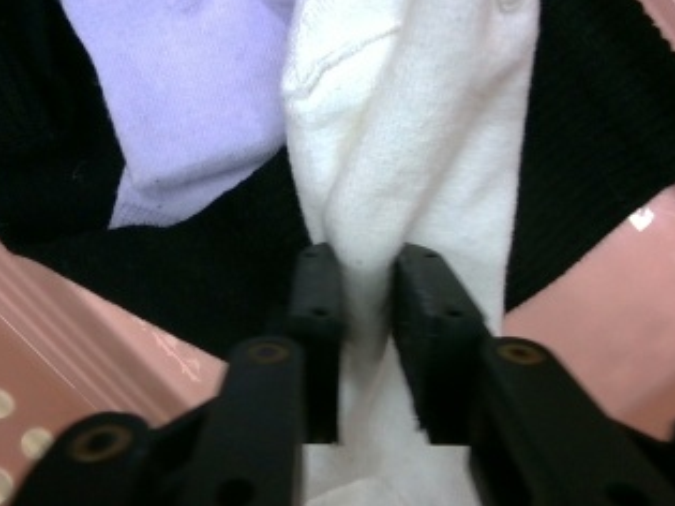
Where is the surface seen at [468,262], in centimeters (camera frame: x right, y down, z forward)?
(2.5, 0.2, 9.1)

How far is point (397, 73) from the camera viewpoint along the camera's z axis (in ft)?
0.232

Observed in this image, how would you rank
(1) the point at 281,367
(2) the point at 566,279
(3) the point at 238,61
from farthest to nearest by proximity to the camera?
(2) the point at 566,279, (3) the point at 238,61, (1) the point at 281,367

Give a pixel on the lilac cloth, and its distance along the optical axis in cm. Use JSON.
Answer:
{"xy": [183, 93], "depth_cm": 10.5}

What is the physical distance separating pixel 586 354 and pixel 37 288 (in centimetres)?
15.6

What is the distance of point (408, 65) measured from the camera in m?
0.069

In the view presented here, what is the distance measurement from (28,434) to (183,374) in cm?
4.1

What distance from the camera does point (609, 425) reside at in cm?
5.5

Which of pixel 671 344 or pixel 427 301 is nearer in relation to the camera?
pixel 427 301

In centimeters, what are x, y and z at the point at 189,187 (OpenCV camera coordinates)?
(-3.6, -1.6, 11.1)

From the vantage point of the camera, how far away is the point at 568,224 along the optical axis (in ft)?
0.386

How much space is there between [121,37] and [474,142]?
82 mm

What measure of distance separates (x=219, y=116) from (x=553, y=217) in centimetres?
8.4

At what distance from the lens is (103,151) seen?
11.4 centimetres

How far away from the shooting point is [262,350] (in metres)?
0.069

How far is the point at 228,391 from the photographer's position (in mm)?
61

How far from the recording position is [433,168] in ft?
0.259

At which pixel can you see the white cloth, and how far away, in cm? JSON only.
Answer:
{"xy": [408, 134], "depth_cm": 7.3}

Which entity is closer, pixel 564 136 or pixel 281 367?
pixel 281 367
